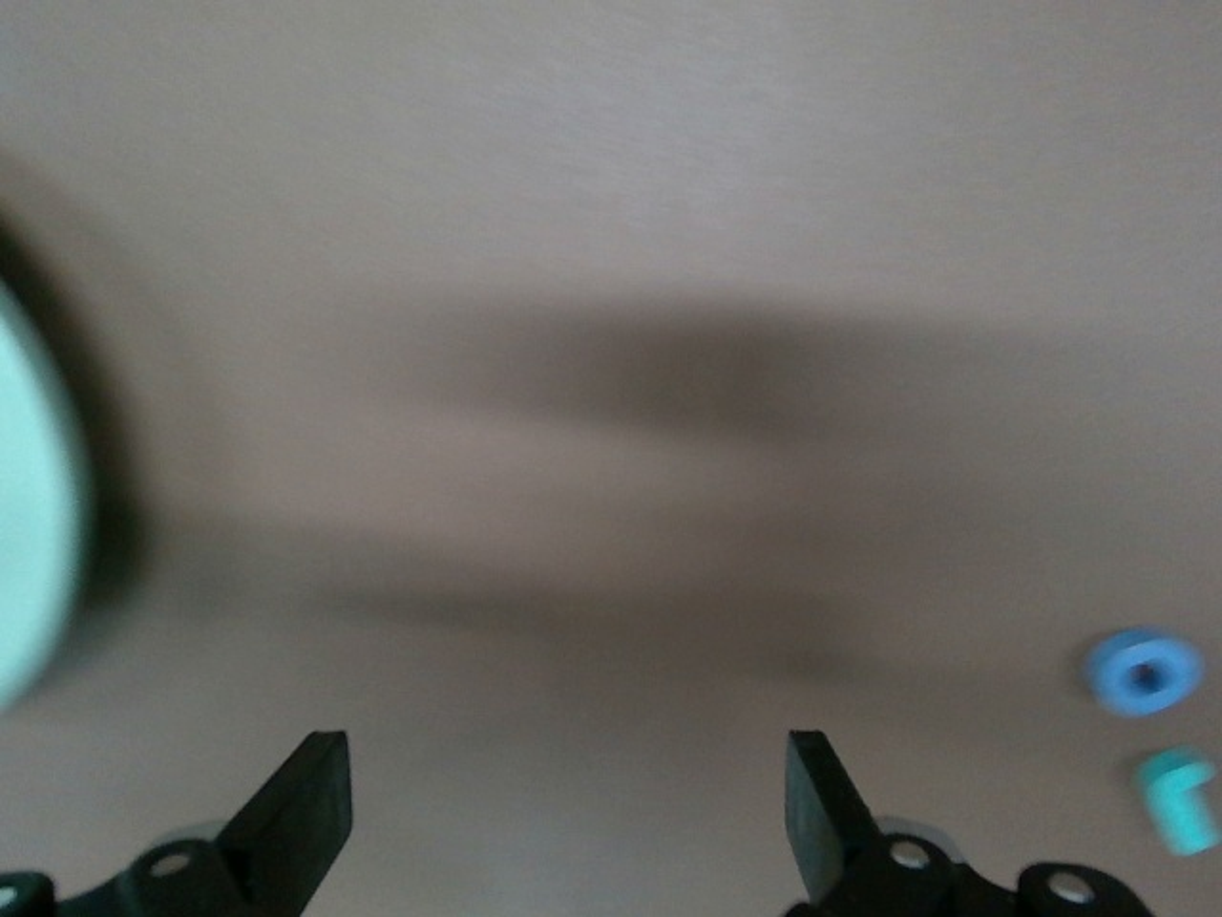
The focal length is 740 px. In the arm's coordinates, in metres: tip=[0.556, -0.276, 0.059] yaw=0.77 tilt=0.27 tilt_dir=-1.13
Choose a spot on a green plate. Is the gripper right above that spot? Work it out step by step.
Green plate: at (44, 486)
Spot straight below the gripper: (601, 599)
Offset right in the picture ≈ -0.151 m
Offset up in the picture ≈ 0.043 m
Picture right, in the arm's axes = (cos(yaw), sin(yaw)) = (cos(0.77), sin(0.77)) = (0.718, 0.696)
Picture up, in the arm's axes = (-sin(yaw), cos(yaw)) = (-0.696, 0.718)
Move = offset right × picture right + offset up × picture up = -0.151 × (0.718, 0.696) + 0.043 × (-0.696, 0.718) = (-0.138, -0.074) m
New position = tip + move = (0.556, -0.276) + (-0.138, -0.074) = (0.418, -0.350) m
Length of the move = √((-0.138)² + (-0.074)²) = 0.157 m
Lined up (within 0.02 m)? 0.157 ≥ 0.02, so no
